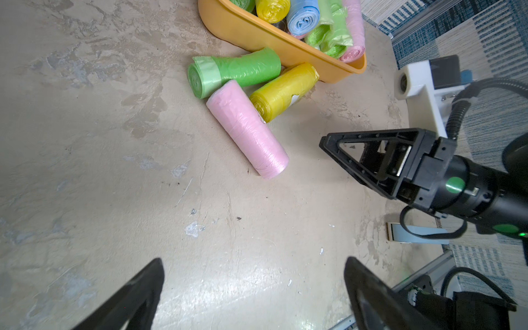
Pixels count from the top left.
If the pink roll seen at [231, 108] had to go to where the green plastic roll seen at [255, 68] is, what would the move be in the camera's left/right, up/down and forward/back directions? Right: 0.031 m; up: 0.065 m; forward: 0.035 m.
Does the pink roll seen at [231, 108] measure wider than 0.02 m? Yes or no? Yes.
